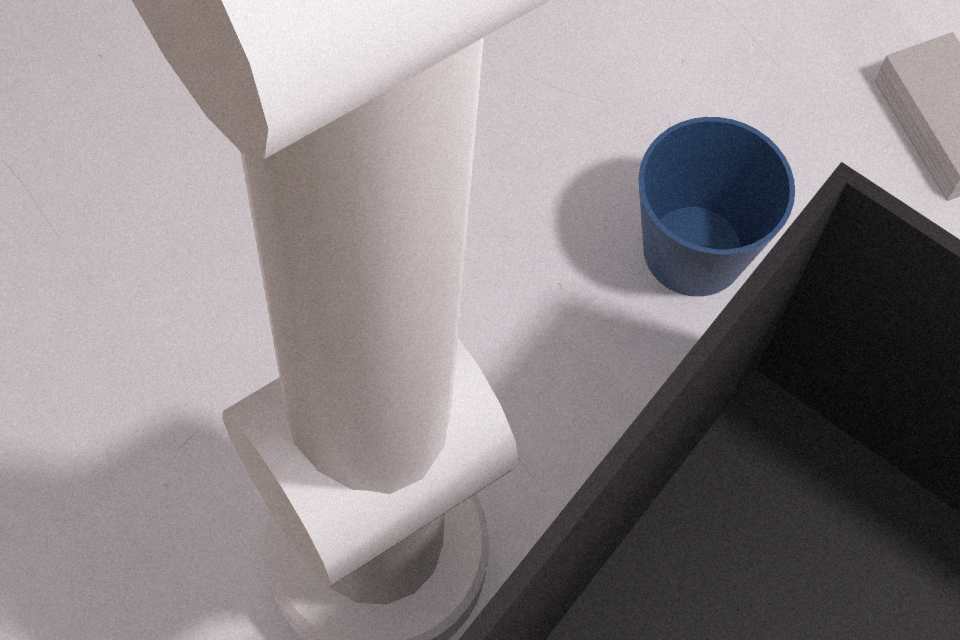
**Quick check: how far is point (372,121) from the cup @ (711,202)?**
23.3 inches

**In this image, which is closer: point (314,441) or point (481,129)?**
Point (314,441)

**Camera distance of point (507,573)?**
35.0 inches

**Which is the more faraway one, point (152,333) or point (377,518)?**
Point (152,333)

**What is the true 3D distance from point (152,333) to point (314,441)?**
12.8 inches

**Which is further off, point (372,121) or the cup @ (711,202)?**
The cup @ (711,202)

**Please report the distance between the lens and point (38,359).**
36.7 inches

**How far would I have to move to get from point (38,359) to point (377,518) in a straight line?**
12.8 inches

